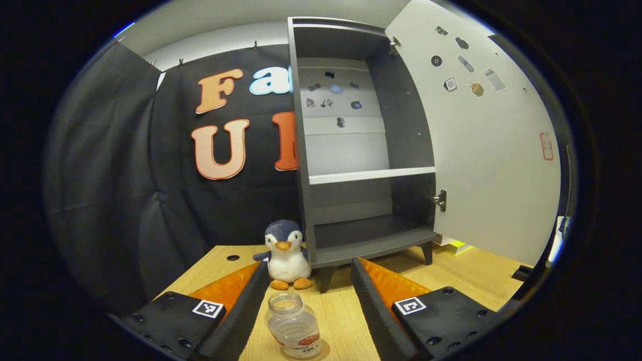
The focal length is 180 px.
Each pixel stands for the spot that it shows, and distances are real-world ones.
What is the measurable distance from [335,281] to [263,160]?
24.77 inches

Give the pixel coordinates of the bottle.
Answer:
[293,333]

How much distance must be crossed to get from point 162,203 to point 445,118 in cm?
120.1

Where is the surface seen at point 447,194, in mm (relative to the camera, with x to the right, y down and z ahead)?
(313, 36, 359)

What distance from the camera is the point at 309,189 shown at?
1.161 feet

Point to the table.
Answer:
(469,269)

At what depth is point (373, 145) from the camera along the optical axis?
0.674 m

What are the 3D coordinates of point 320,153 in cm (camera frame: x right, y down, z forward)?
(-0.1, -11.2, 64.2)

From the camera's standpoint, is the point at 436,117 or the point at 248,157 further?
the point at 248,157

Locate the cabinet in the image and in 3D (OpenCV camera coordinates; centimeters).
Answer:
[360, 147], at (15.4, -14.4, 66.5)

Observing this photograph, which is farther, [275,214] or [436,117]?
[275,214]

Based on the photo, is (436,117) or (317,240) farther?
(317,240)

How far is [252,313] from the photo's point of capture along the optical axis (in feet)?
0.264

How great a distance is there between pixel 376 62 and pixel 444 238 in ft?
2.680

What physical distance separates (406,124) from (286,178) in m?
0.556

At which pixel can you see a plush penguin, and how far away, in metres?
[285, 255], 0.429 metres

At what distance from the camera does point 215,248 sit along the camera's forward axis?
2.251 ft

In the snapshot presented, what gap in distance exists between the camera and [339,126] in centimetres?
65.3

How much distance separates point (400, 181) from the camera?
60.3 cm

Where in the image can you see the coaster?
(323,352)

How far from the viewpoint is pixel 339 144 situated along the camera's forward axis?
0.652 meters

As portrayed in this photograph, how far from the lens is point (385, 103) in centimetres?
62.9
